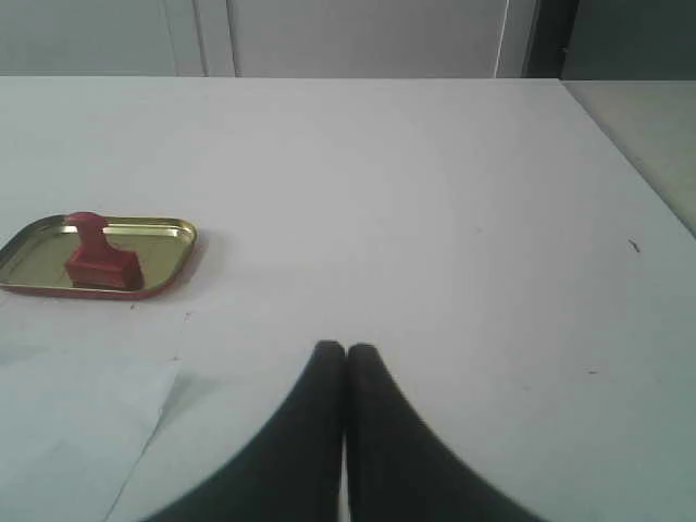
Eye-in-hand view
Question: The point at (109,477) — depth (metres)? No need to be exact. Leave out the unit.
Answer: 0.27

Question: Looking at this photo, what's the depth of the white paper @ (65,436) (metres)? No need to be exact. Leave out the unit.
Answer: 0.29

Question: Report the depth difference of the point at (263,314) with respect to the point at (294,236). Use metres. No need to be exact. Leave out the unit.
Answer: -0.07

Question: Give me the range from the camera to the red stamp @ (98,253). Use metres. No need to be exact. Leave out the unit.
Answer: 0.38

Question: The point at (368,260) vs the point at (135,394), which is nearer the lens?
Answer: point at (135,394)

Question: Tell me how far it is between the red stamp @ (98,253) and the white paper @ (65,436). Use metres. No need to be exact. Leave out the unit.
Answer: 0.13

